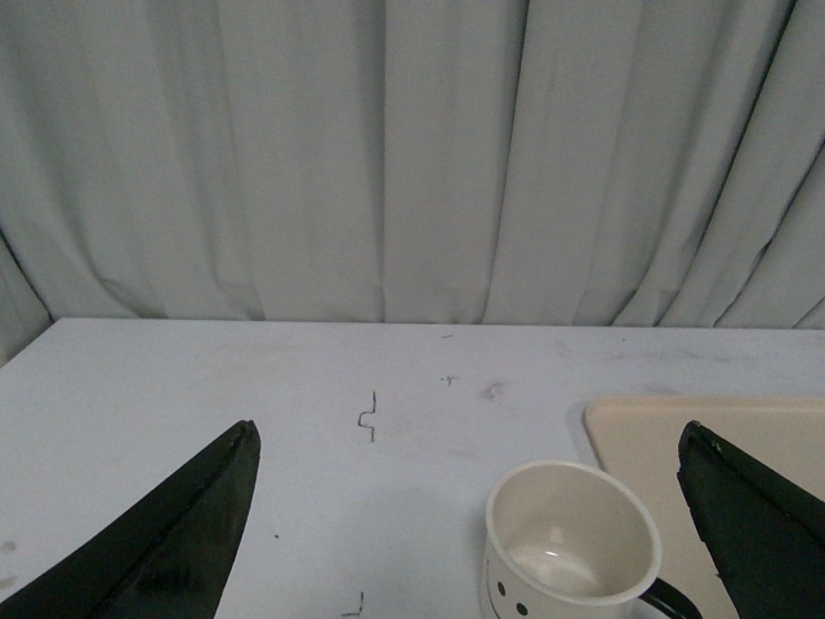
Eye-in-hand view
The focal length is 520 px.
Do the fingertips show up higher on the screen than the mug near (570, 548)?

yes

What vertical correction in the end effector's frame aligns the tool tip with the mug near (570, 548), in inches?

down: 10.1 inches

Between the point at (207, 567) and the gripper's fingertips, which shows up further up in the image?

the gripper's fingertips

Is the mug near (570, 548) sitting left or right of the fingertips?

right

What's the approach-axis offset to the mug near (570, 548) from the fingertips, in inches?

6.2 inches

